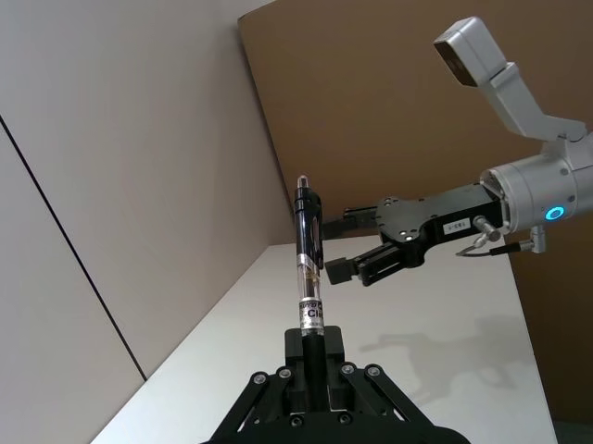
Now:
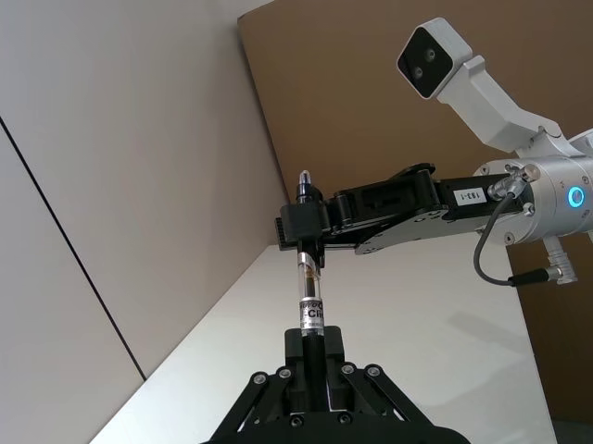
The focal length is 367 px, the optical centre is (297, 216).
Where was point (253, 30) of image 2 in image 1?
[254, 31]
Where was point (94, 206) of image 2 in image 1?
[95, 206]
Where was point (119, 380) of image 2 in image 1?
[119, 380]
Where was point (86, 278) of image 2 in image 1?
[86, 278]
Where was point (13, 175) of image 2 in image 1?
[13, 174]
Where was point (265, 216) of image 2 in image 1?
[265, 217]
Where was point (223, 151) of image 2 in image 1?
[224, 151]
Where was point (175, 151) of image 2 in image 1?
[175, 151]
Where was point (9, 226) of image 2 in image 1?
[9, 225]
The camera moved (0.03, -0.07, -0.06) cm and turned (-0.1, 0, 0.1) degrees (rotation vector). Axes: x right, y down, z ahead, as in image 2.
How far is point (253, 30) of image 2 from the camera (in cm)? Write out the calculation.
Match in image 1: (254, 31)
Lens distortion: small
With the camera's turn undone = (254, 31) rotated by (0.1, 0, -0.1) degrees = (254, 30)
Shift in x = 254 − 253 = 1 px, too small to triangulate
Estimated depth ≈ 76.7 cm
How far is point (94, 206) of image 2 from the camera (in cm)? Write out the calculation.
Match in image 1: (95, 206)
Lens distortion: small
With the camera's turn undone = (95, 206) rotated by (0.1, 0, -0.1) degrees = (95, 206)
Shift in x = 95 − 94 = 1 px, too small to triangulate
Estimated depth ≈ 49.7 cm
